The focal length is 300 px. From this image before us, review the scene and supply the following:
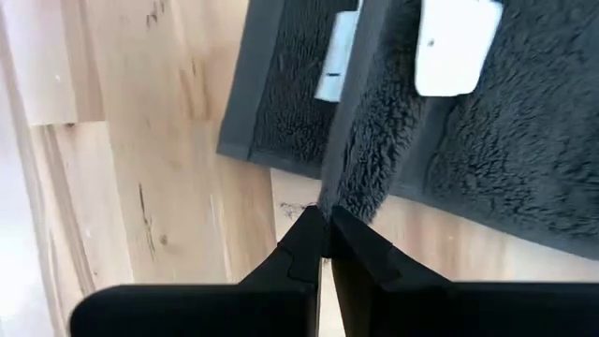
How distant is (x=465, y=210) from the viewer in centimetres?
16.7

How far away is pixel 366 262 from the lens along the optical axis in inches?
2.58

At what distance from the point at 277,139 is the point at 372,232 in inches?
3.93

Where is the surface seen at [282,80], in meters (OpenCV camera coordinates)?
(-0.008, -0.048, 0.164)

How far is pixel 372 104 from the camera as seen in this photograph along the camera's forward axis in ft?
0.468

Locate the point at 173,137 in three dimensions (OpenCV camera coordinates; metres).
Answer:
(-0.070, -0.018, 0.171)

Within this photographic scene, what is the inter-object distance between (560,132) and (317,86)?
122 mm

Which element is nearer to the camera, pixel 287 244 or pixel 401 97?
pixel 287 244

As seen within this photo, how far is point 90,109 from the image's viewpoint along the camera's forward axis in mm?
168

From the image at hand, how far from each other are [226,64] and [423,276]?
145 mm

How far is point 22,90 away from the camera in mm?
166

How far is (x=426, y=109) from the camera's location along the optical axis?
0.486ft

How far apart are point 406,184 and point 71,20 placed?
0.200m

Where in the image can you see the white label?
(452, 42)

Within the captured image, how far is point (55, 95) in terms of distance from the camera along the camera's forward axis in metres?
0.167

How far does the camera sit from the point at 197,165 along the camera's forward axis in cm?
17.5

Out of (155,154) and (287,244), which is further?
(155,154)

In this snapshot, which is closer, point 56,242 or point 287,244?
point 287,244
